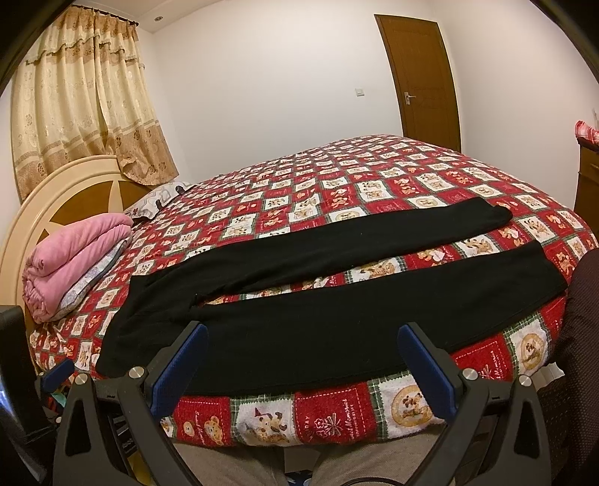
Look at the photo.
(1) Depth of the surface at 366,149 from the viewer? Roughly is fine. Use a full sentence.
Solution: The camera is separated from the surface at 366,149 by 109 cm.
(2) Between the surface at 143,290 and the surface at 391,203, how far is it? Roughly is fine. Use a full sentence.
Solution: The distance from the surface at 391,203 to the surface at 143,290 is 60 cm.
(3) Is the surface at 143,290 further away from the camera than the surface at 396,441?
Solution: Yes.
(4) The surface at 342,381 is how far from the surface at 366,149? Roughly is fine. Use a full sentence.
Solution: The actual distance between the surface at 366,149 and the surface at 342,381 is close to 116 cm.
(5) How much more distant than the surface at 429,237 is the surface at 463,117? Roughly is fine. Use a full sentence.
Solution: The extra depth of the surface at 463,117 over the surface at 429,237 is 159 cm.
